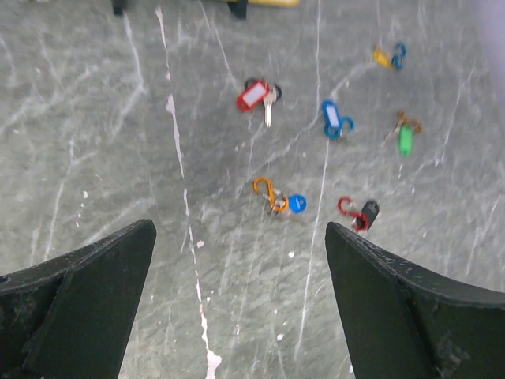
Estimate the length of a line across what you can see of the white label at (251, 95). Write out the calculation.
Physical size ≈ 3.2 cm
Edge pixels: (244, 101), (264, 86)
Apparent size = √((264 − 244)² + (101 − 86)²) = 25 px
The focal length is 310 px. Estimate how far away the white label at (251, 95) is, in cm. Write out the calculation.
Distance from the camera = focal length × physical size / apparent size = 310 × 3.2 / 25 = 39.7 cm
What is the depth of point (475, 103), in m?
0.55
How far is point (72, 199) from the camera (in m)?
0.31
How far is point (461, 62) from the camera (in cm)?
56.1
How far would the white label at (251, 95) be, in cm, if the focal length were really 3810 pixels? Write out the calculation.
Distance from the camera = focal length × physical size / apparent size = 3810 × 3.2 / 25 = 487.7 cm
